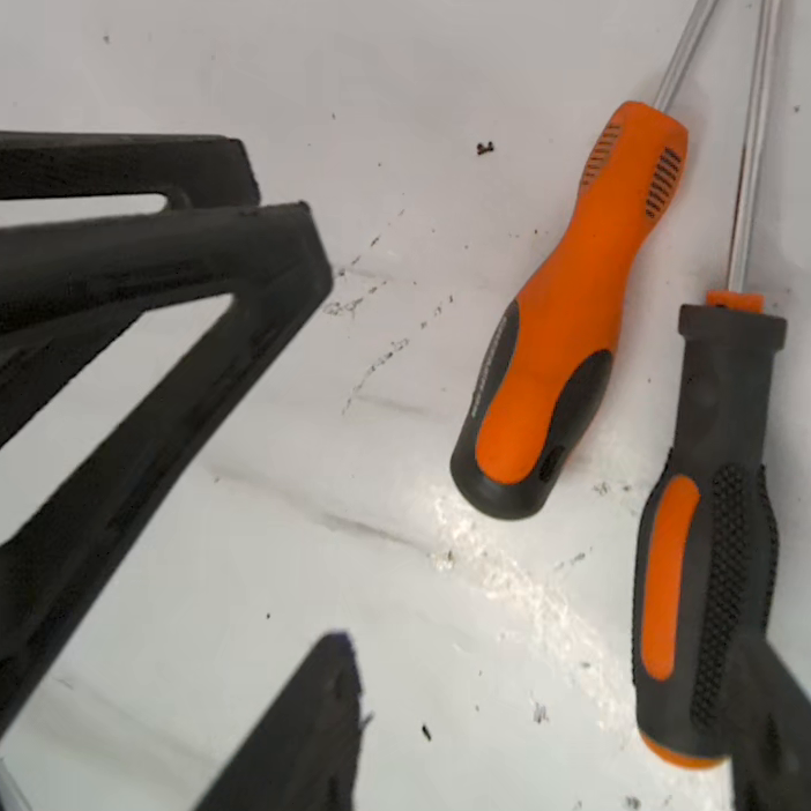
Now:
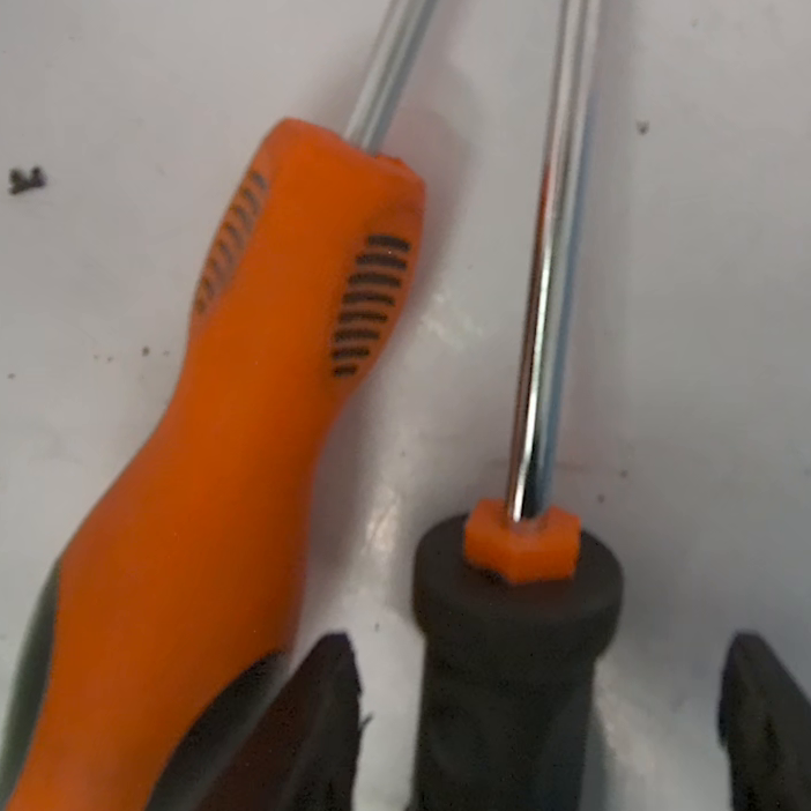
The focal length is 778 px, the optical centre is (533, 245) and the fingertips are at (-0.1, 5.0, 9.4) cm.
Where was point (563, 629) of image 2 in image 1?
[759, 326]
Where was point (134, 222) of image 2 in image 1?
[534, 167]
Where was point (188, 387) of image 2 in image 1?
[579, 216]
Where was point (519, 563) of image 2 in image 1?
[734, 301]
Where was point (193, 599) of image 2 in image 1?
[579, 311]
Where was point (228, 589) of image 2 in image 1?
[593, 311]
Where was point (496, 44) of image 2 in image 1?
[719, 71]
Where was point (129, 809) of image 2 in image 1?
[549, 404]
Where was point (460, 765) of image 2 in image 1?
[704, 397]
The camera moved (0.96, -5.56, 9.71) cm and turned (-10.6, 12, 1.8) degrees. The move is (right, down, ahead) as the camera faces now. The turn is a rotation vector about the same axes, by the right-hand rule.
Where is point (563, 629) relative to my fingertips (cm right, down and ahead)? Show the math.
In image 1: (759, 326)
Lens distortion: small
With the camera's turn undone = (759, 326) rotated by (10.6, -12, -1.8) degrees = (590, 176)
Shift in y = 176 − 629 = -453 px
Pixels from centre = 176 − 245 = -69 px
Depth = (focal length × move down − pixels from centre × move ahead) / shift = (778 × (-5.56) − (-69) × 9.71) / (-453) = (-4325.68 − (-669.99)) / (-453) = -3655.69 / (-453) = 8.1 cm
Right of the camera ≈ 0.3 cm
Down from the camera ≈ 3.7 cm
From the fingertips = (right, down, depth) − fingertips = (0.3, 3.7, 8.1) − (-0.1, 5.0, 9.4) = (0.4, -1.3, -1.3) cm
If I closed now, would that point be between the fingertips? maybe
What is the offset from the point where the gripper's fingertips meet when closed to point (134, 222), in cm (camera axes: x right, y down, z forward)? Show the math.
In image 1: (534, 167)
Lens distortion: small
With the camera's turn undone = (534, 167) rotated by (10.6, -12, -1.8) degrees = (360, 16)
Shift in x = 360 − 134 = 226 px
Pixels from centre = 360 − 533 = -173 px
Depth = (focal length × move right − pixels from centre × move ahead) / shift = (778 × 0.96 − (-173) × 9.71) / 226 = (746.88 − (-1679.83)) / 226 = 2426.71 / 226 = 10.7 cm
Right of the camera = (x − centre x) × depth / focal length = (134 − 533) × 10.7 / 778 = -5.5 cm
Down from the camera = (y − centre y) × depth / focal length = (222 − 245) × 10.7 / 778 = -0.3 cm
From the fingertips = (right, down, depth) − fingertips = (-5.5, -0.3, 10.7) − (-0.1, 5.0, 9.4) = (-5.4, -5.3, 1.3) cm
If I closed now, would that point be between the fingertips? no
